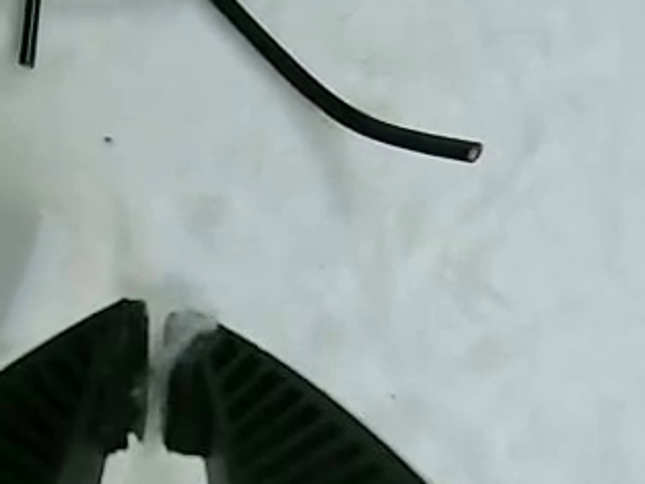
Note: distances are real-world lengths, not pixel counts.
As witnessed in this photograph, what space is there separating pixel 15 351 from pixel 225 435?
0.10 metres

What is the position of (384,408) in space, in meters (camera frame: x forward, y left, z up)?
(0.205, -0.013, -0.036)

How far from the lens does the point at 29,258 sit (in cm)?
17.6

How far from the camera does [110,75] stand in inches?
8.08

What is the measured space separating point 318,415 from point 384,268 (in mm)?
97

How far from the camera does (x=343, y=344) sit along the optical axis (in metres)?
0.20

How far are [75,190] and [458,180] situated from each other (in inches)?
3.39

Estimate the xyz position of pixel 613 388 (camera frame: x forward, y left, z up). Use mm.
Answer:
(213, -63, -32)

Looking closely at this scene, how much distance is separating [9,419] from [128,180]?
10.2 cm

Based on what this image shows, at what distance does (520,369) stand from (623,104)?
6.6 cm

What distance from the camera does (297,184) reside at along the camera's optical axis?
20.9 centimetres

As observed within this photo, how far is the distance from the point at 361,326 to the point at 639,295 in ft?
0.21

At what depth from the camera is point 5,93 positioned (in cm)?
20.1

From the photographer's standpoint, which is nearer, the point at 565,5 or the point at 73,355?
the point at 73,355

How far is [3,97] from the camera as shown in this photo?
201 mm

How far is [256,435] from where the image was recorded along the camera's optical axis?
0.360ft

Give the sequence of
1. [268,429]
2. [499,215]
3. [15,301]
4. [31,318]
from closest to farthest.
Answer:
[268,429]
[15,301]
[31,318]
[499,215]

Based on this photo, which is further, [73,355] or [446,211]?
[446,211]

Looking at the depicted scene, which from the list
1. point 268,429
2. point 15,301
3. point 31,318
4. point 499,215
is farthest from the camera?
point 499,215

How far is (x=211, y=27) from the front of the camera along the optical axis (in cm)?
21.1

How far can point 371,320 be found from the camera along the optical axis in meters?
0.21

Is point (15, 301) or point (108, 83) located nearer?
point (15, 301)

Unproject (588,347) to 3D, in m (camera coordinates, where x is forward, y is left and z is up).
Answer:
(0.214, -0.058, -0.023)
